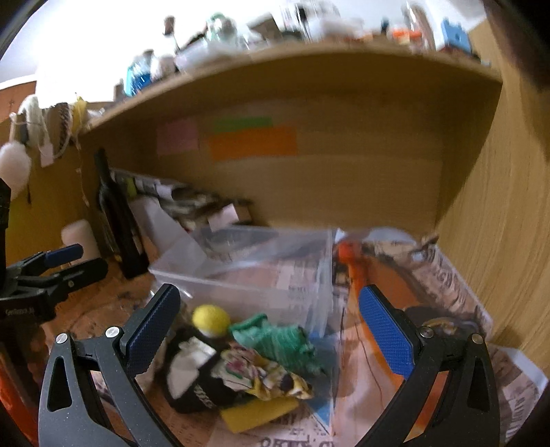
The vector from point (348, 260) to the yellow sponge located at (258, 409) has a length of 13 inches.
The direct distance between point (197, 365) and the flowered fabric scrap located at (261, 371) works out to 4 inches.
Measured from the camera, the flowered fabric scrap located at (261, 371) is 5 inches away.
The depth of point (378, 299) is 3 inches.
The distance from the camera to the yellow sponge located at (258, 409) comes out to 5 inches.
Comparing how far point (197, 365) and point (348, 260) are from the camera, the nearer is point (197, 365).
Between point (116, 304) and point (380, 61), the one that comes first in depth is point (380, 61).
